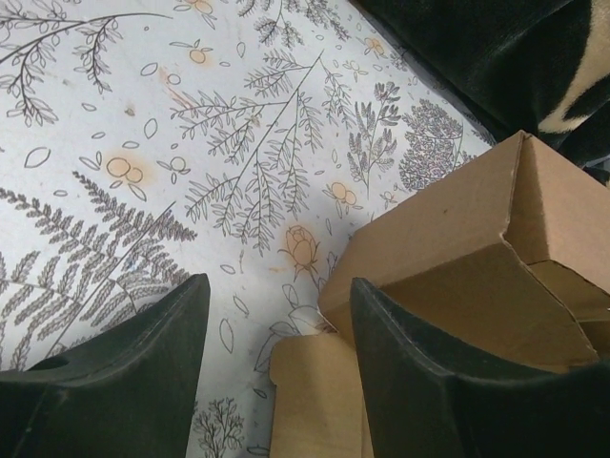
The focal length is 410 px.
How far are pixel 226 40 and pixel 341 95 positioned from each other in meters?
0.08

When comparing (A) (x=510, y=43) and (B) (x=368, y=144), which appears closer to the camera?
(B) (x=368, y=144)

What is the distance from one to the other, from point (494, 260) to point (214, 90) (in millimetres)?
146

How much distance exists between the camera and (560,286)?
0.436ft

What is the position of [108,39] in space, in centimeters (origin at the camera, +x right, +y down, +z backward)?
(-8.6, -8.2, -17.4)

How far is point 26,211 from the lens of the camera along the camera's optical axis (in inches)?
5.11

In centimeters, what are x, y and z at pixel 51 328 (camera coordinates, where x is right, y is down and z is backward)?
(-7.8, 3.1, -12.1)

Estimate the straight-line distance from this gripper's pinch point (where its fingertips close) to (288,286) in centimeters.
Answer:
2.7

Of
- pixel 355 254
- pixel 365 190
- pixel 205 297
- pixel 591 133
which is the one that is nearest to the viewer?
pixel 205 297

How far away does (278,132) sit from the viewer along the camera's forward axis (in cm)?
21.0

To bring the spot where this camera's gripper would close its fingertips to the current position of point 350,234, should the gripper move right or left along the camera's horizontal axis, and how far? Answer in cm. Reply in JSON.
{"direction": "right", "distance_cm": 3.1}

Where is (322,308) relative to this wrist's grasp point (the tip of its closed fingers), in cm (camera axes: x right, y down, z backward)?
(1.6, 1.4, -2.7)

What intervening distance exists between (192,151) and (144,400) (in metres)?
0.12

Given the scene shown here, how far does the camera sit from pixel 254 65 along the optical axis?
8.67 inches

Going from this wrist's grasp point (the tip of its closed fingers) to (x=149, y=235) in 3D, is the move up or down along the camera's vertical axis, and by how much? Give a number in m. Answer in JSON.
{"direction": "up", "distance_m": 0.018}

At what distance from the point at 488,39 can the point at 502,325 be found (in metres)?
0.22

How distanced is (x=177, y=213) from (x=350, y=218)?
0.09 meters

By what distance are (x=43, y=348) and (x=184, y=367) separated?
0.05m

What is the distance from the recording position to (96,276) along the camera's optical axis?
134 millimetres

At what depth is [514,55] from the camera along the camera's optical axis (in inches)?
11.33

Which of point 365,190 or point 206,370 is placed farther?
point 365,190

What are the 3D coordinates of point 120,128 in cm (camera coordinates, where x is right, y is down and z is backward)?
(-7.4, -4.0, -16.1)

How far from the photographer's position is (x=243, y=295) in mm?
162

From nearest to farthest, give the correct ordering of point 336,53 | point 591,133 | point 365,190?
point 365,190
point 336,53
point 591,133

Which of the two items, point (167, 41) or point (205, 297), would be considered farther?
point (167, 41)

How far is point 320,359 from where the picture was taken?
0.542ft

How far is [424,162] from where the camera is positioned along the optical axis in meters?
0.28
